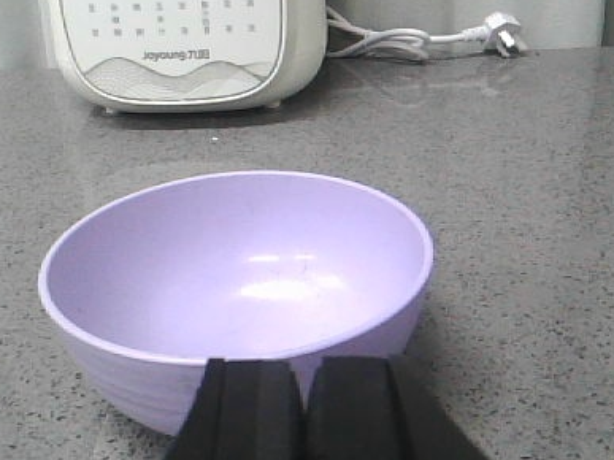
> Out of the spot at pixel 425,129 and the spot at pixel 73,289, which is closer in?
spot at pixel 73,289
> Who's closer to the camera, the spot at pixel 443,311 or the spot at pixel 549,164?
spot at pixel 443,311
> Work out how much farther the spot at pixel 214,107 lies from the camera than the spot at pixel 305,218 does. [centimeters] No need to be exact. Just the number.
22
> distance the spot at pixel 549,164 and the spot at pixel 443,311
[centimeters] No need to be exact. Just the number.
18
> Is the spot at pixel 115,103 less than 100 cm away from where the picture was taken?
Yes
> Between the spot at pixel 115,103 and the spot at pixel 425,129, how far is it (centimeters)? No need to be exact. Just the number.
22
> What is the Euclidean distance between the spot at pixel 305,218 and the spot at pixel 73,289 (centimeters)? No need to be exact. Just the number.
10
